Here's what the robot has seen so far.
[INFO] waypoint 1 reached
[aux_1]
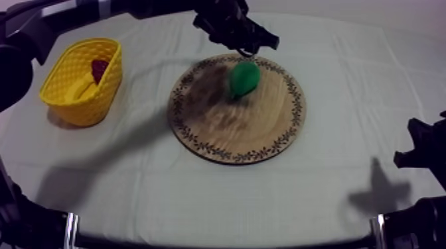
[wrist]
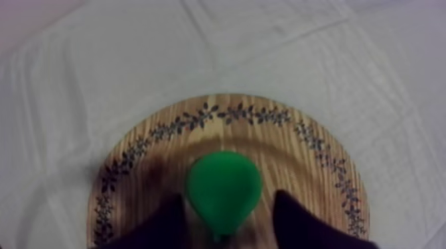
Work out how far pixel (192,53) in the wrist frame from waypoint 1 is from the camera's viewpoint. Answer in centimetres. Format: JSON {"value_cm": 33.5}
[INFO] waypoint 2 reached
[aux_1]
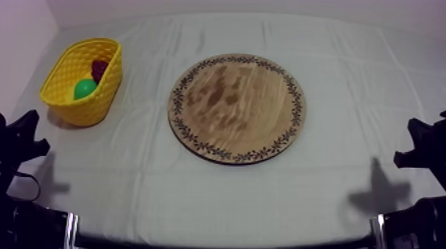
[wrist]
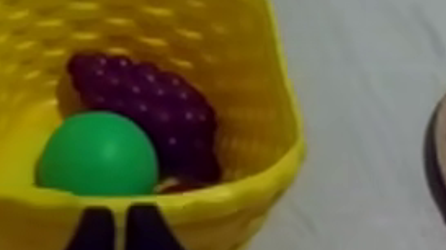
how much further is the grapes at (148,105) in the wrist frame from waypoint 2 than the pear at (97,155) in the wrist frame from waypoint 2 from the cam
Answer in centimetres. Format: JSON {"value_cm": 6.8}
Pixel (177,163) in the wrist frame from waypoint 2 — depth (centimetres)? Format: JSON {"value_cm": 40.7}
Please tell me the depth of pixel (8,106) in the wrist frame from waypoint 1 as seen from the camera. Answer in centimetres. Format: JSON {"value_cm": 32.9}
